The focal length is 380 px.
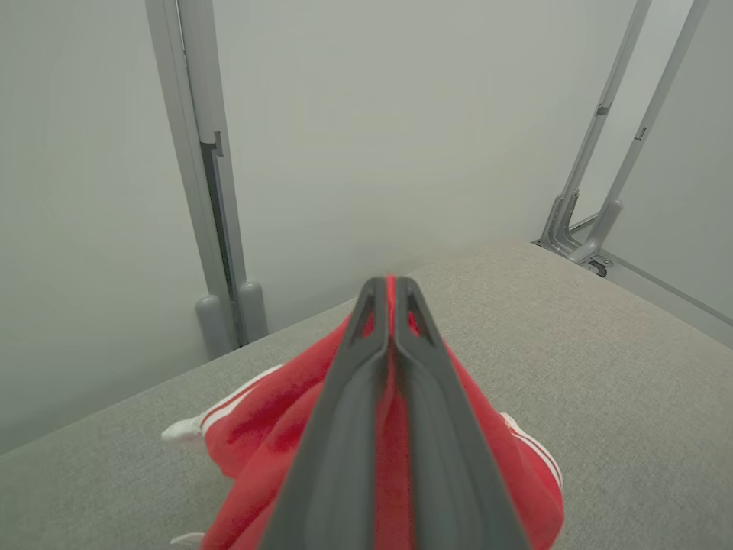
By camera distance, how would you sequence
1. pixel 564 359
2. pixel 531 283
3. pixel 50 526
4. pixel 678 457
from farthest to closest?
1. pixel 531 283
2. pixel 564 359
3. pixel 678 457
4. pixel 50 526

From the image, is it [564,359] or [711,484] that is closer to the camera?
[711,484]

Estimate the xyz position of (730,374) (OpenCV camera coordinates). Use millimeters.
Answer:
(419, 116, 388)

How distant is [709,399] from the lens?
14.18 inches

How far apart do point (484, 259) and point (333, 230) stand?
0.762 feet

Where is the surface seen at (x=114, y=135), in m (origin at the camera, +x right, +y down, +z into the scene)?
(-0.219, -0.122, 0.336)

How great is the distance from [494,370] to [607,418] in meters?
0.112

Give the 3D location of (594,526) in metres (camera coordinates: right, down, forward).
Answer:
(0.170, 0.189, 0.265)

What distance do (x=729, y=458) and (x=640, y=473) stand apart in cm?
10.3

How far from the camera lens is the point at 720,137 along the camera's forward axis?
633mm

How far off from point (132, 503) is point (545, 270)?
53.5cm

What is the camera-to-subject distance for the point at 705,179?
2.212 ft

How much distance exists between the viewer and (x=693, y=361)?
0.402 meters

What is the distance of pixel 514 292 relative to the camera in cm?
49.3

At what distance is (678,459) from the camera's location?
12.12 inches

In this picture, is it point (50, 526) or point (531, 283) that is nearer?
point (50, 526)

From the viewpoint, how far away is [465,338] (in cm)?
41.9

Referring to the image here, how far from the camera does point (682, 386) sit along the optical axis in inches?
14.63

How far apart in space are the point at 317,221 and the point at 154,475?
325 mm

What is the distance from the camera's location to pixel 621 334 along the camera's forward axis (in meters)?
0.430

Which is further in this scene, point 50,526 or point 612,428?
point 612,428

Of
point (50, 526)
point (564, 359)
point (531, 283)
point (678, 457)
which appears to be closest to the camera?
point (50, 526)

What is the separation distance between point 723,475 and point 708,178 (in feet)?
2.105
